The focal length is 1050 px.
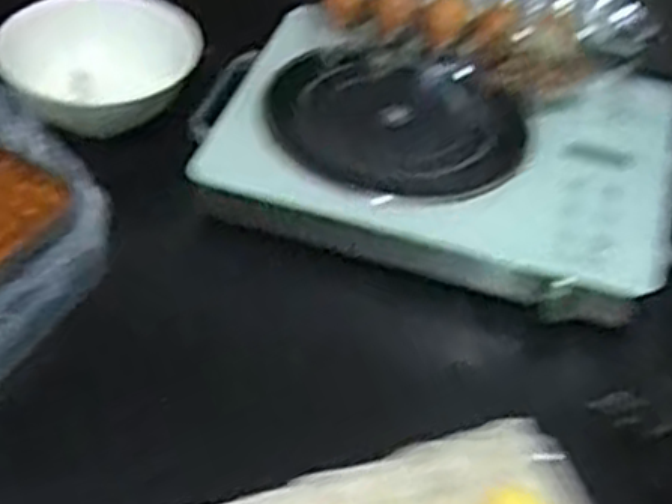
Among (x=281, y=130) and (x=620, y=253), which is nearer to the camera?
(x=620, y=253)

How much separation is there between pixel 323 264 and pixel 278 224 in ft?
0.152

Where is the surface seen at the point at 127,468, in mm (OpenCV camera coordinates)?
(-153, 159, 755)

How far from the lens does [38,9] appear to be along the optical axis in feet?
3.132

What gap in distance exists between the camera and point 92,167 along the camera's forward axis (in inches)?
34.21

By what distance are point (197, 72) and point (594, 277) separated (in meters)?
0.374

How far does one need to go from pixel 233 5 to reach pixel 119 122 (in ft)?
1.639

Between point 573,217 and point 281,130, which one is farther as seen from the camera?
point 281,130

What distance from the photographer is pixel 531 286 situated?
807mm

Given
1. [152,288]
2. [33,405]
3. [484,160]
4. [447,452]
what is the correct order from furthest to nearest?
1. [484,160]
2. [152,288]
3. [33,405]
4. [447,452]

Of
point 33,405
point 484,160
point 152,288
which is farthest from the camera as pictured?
point 484,160

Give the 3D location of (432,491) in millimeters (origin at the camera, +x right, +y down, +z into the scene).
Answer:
(45, 113, 498)

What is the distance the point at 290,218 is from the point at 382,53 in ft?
0.696

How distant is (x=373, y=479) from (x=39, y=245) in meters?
0.412

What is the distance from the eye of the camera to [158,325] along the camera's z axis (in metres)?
0.772

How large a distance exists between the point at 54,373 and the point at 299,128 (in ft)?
1.035

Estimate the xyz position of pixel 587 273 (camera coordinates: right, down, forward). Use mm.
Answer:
(180, 16, 780)

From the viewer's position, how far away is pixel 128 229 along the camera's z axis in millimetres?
815

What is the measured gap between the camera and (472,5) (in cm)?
90.7

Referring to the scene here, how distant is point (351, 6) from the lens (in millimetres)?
928

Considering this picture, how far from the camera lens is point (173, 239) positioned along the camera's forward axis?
815 mm

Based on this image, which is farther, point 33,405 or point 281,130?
point 281,130

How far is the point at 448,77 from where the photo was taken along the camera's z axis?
90.9 cm
